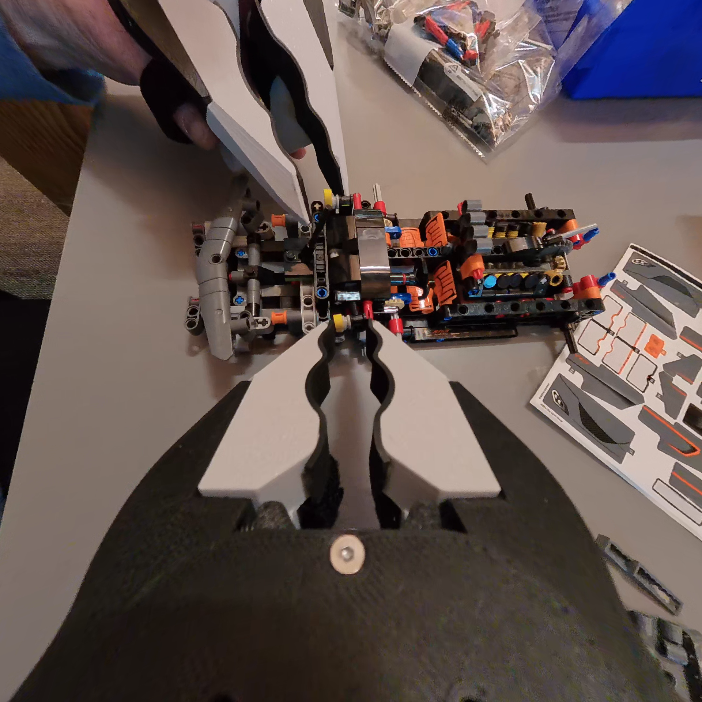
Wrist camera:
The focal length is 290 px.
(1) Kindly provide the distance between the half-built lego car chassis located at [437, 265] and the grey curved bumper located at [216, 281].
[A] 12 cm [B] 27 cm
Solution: [A] 12 cm
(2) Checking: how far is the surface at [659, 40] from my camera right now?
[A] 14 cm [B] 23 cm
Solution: [B] 23 cm
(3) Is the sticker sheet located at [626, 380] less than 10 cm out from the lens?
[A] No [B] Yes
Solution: [A] No
